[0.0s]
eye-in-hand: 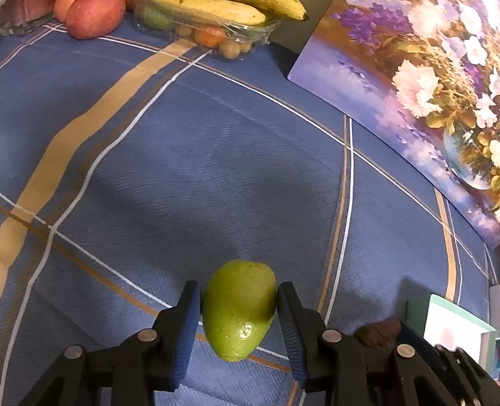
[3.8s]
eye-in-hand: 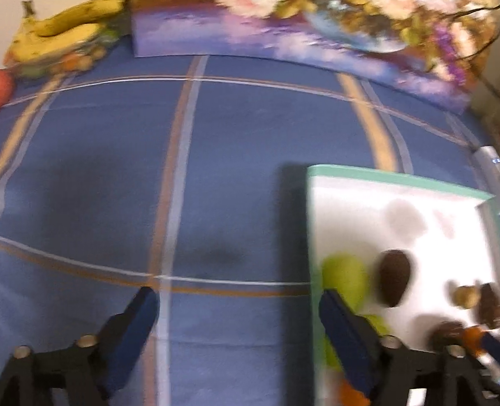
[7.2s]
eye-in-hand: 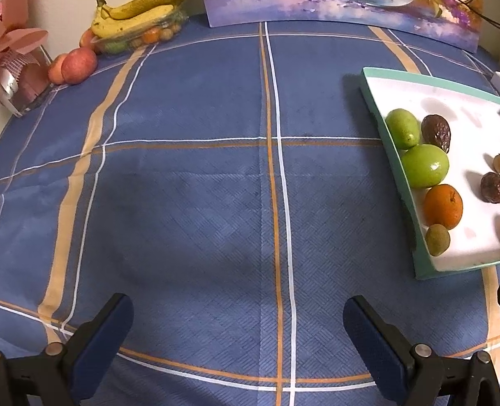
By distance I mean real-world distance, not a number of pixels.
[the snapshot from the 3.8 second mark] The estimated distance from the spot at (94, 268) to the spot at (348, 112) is 30.4 centimetres.
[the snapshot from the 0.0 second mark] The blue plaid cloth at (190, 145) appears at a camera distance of 19.2 centimetres.
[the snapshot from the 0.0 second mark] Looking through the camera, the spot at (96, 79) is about 19.0 centimetres away.
